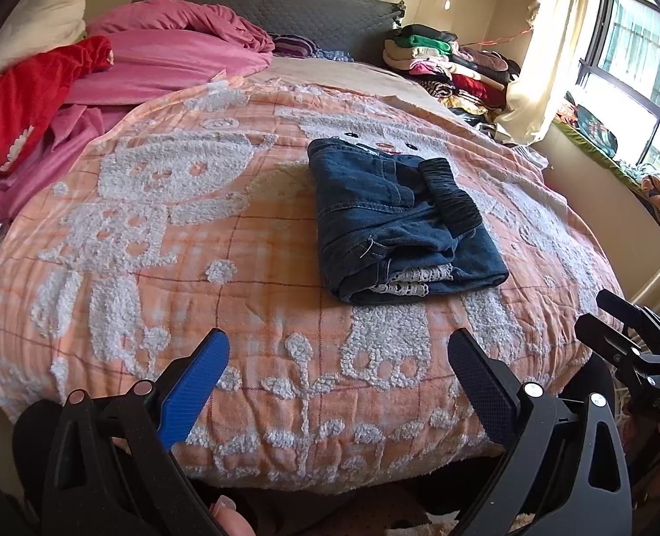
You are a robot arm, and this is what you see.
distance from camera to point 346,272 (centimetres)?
About 18.1 cm
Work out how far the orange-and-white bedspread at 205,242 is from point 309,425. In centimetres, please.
About 16.8 cm
